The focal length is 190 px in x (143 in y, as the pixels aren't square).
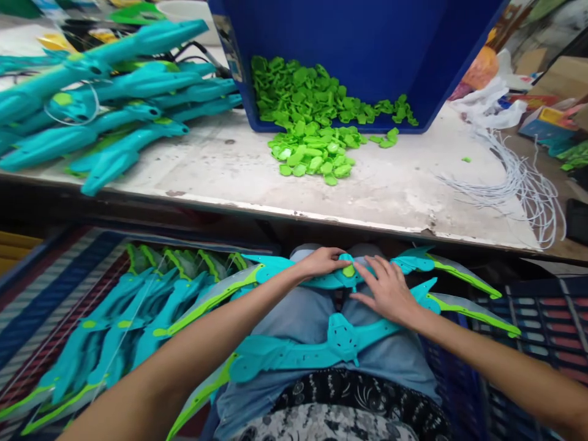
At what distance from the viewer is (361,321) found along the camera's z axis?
0.35 m

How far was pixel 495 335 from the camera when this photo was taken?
389 mm

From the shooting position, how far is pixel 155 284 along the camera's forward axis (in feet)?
2.64

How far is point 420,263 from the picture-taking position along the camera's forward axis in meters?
0.37

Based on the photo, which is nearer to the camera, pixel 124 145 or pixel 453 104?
pixel 124 145

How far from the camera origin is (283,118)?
19.09 inches

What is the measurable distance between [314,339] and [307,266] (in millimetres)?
190

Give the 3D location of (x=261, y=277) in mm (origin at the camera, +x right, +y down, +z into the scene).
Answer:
(-57, 144, 397)

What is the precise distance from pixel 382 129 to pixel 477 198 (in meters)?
0.34

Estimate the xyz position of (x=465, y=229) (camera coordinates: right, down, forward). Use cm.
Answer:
(34.1, 2.4, 32.2)

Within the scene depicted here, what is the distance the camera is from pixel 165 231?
2.600 ft

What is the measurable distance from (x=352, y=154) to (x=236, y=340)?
502mm

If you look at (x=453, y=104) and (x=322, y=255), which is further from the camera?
(x=453, y=104)

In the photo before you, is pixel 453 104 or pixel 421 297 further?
pixel 453 104

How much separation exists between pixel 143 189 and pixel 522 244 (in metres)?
0.74

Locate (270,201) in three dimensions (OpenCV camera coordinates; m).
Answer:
(-0.041, -0.049, 0.394)

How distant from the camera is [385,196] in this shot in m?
0.38

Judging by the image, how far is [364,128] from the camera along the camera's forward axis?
1.602 ft

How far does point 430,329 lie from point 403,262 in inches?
6.38

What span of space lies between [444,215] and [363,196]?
17.8 cm

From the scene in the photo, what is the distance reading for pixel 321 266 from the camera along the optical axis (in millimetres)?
333
